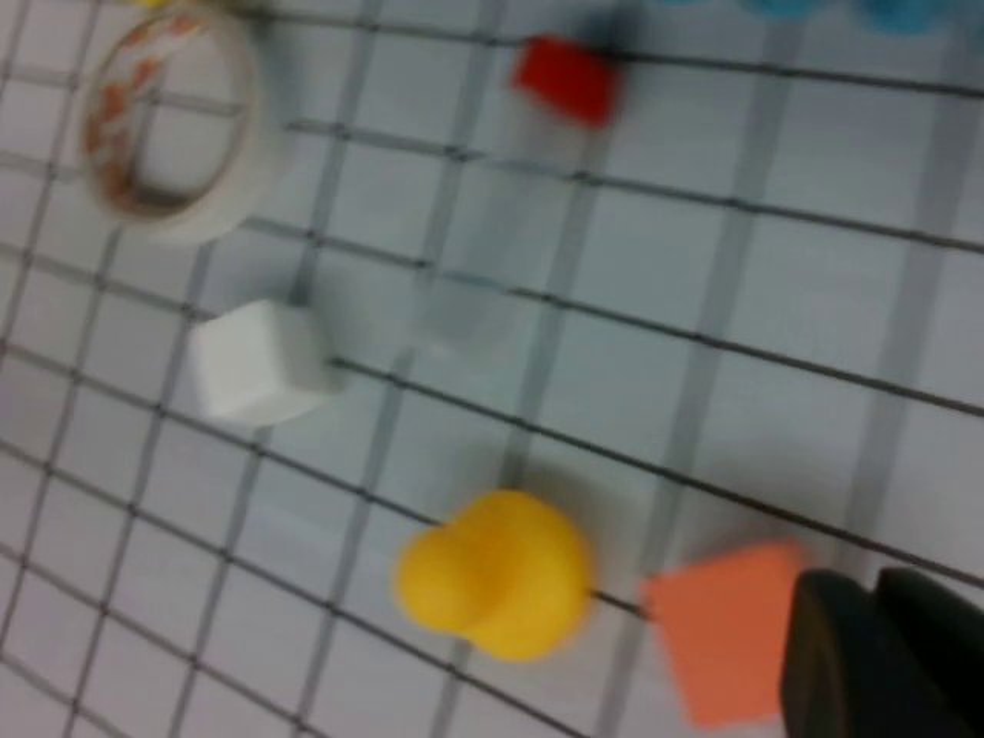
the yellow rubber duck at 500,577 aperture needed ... 2.1 inches
